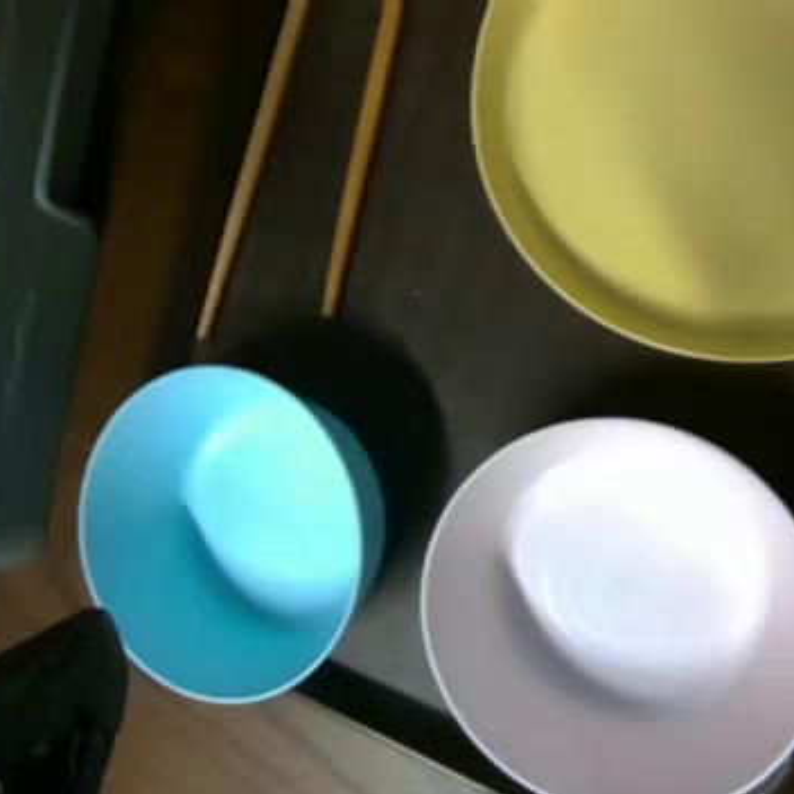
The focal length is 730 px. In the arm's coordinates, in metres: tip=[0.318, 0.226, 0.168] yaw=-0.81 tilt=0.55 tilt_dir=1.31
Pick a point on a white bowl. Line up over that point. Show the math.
White bowl: pixel (623, 565)
Spot straight below the gripper: (616, 520)
Gap right in the picture ≈ 0.003 m
Gap up in the picture ≈ -0.016 m
Picture right, in the arm's axes = (cos(yaw), sin(yaw)) = (cos(-0.81), sin(-0.81)) = (0.689, -0.724)
Picture up, in the arm's axes = (-sin(yaw), cos(yaw)) = (0.724, 0.689)
Move = gap right × picture right + gap up × picture up = 0.003 × (0.689, -0.724) + (-0.016) × (0.724, 0.689) = (-0.010, -0.013) m
New position = tip + move = (0.318, 0.226) + (-0.010, -0.013) = (0.308, 0.213) m
Distance to move = √((-0.010)² + (-0.013)²) = 0.016 m
Lined up before the move (within 0.02 m)? 0.016 < 0.02, so yes
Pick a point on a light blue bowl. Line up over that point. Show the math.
Light blue bowl: pixel (233, 519)
Spot straight below the gripper: (616, 520)
Gap right in the picture ≈ -0.158 m
Gap up in the picture ≈ -0.008 m
Picture right, in the arm's axes = (cos(yaw), sin(yaw)) = (cos(-0.81), sin(-0.81)) = (0.689, -0.724)
Picture up, in the arm's axes = (-sin(yaw), cos(yaw)) = (0.724, 0.689)
Move = gap right × picture right + gap up × picture up = -0.158 × (0.689, -0.724) + (-0.008) × (0.724, 0.689) = (-0.115, 0.109) m
New position = tip + move = (0.318, 0.226) + (-0.115, 0.109) = (0.203, 0.335) m
Distance to move = √((-0.115)² + 0.109²) = 0.158 m
Lined up before the move (within 0.02 m)? 0.158 ≥ 0.02, so no
